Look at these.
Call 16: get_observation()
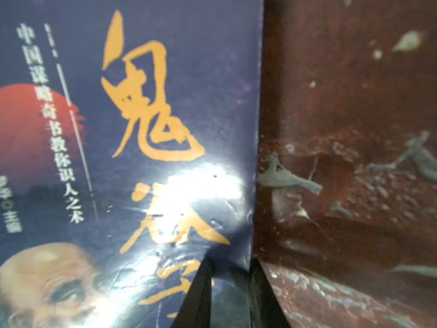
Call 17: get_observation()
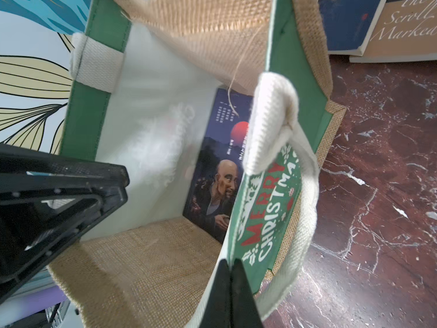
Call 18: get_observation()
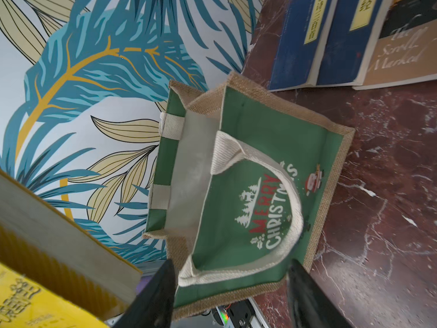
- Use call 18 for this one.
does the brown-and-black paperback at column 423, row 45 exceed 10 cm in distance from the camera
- Yep.
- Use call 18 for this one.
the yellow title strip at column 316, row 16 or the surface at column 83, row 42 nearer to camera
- The yellow title strip at column 316, row 16 is nearer the lens.
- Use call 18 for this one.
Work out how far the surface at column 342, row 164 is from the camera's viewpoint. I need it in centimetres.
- That's 30.2 cm.
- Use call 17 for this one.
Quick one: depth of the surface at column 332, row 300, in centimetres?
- Looks like 25.4 cm.
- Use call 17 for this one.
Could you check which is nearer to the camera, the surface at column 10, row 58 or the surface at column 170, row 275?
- The closer one is the surface at column 170, row 275.
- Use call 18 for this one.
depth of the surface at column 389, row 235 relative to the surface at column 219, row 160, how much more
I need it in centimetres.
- By about 6.1 cm.
